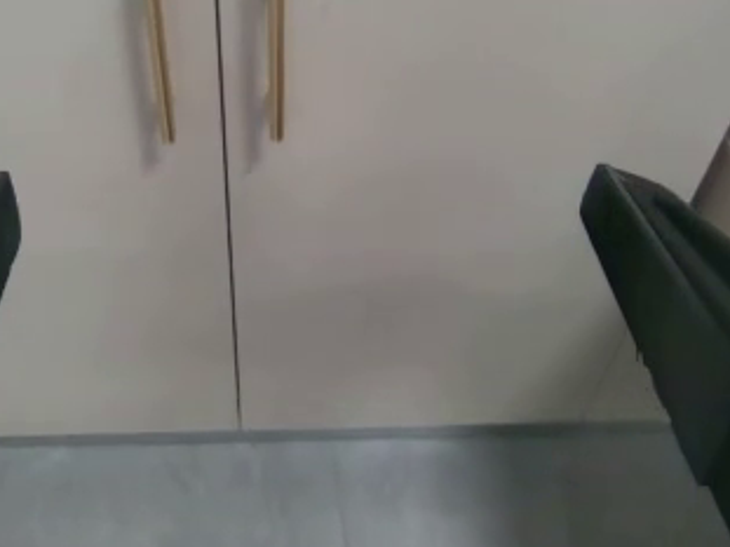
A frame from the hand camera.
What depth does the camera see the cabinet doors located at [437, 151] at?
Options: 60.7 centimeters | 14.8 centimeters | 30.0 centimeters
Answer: 60.7 centimeters
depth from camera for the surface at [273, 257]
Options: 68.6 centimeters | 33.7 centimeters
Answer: 68.6 centimeters
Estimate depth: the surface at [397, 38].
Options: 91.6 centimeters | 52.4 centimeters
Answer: 52.4 centimeters
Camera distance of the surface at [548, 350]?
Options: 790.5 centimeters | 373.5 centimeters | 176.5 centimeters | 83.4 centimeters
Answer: 83.4 centimeters
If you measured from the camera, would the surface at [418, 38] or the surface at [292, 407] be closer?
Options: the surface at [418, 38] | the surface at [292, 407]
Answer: the surface at [418, 38]
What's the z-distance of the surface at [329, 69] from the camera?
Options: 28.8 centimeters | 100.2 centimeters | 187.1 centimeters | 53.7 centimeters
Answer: 53.7 centimeters
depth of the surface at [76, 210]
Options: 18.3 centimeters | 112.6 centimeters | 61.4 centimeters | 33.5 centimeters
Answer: 61.4 centimeters
